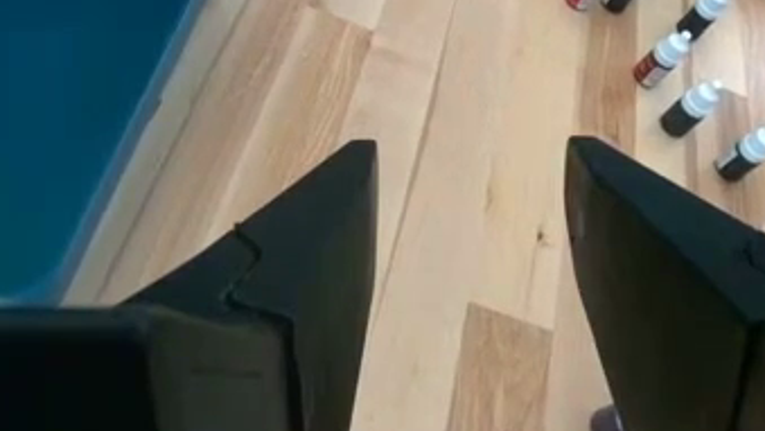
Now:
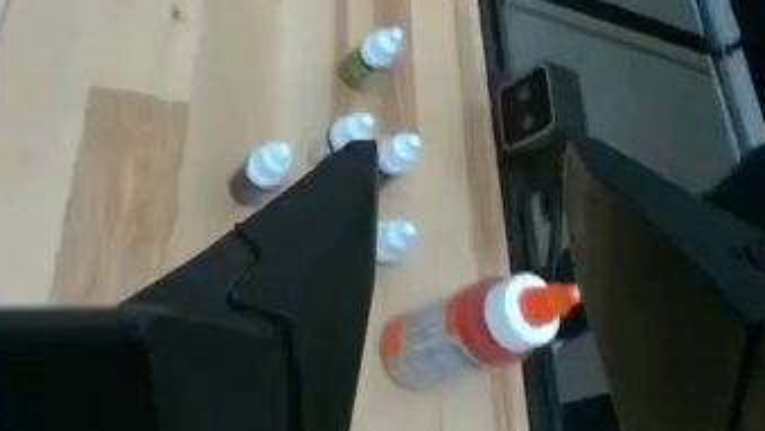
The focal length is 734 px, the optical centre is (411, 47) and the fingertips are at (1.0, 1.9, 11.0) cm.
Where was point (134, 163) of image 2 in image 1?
[503, 388]
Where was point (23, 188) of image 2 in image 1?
[412, 400]
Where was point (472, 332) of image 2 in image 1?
out of view
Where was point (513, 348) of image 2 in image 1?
out of view
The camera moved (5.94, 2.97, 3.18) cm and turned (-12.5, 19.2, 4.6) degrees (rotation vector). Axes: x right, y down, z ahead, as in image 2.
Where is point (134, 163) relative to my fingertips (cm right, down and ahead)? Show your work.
Match in image 1: (503, 388)
Lens distortion: small
Without the rotation = (503, 388) rotated by (12.5, -19.2, -4.6) degrees = (275, 212)
Parallax in x = 275 − 134 = 141 px
Pixels from centre = 275 − 411 = -136 px
Depth = (focal length × move right − pixels from centre × move ahead) / parallax = (734 × 5.94 − (-136) × 3.18) / 141 = (4359.96 − (-432.48)) / 141 = 4792.44 / 141 = 34.0 cm
Right of the camera = (x − centre x) × depth / focal length = (134 − 411) × 34.0 / 734 = -12.8 cm
Down from the camera = (y − centre y) × depth / focal length = (163 − 47) × 34.0 / 734 = 5.4 cm
Offset = (right, down, depth) − fingertips = (-12.8, 5.4, 34.0) − (1.0, 1.9, 11.0) = (-13.8, 3.5, 23.0) cm
Is that point where the fingertips would close? no
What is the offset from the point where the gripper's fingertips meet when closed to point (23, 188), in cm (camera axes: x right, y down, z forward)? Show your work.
Match in image 1: (412, 400)
Lens distortion: small
Without the rotation = (412, 400) rotated by (12.5, -19.2, -4.6) degrees = (188, 239)
Parallax in x = 188 − 23 = 165 px
Pixels from centre = 188 − 411 = -223 px
Depth = (focal length × move right − pixels from centre × move ahead) / parallax = (734 × 5.94 − (-223) × 3.18) / 165 = (4359.96 − (-709.14)) / 165 = 5069.1 / 165 = 30.7 cm
Right of the camera ≈ -16.4 cm
Down from the camera ≈ 6.0 cm
Offset = (right, down, depth) − fingertips = (-16.4, 6.0, 30.7) − (1.0, 1.9, 11.0) = (-17.4, 4.1, 19.7) cm
Is that point where the fingertips would close? no
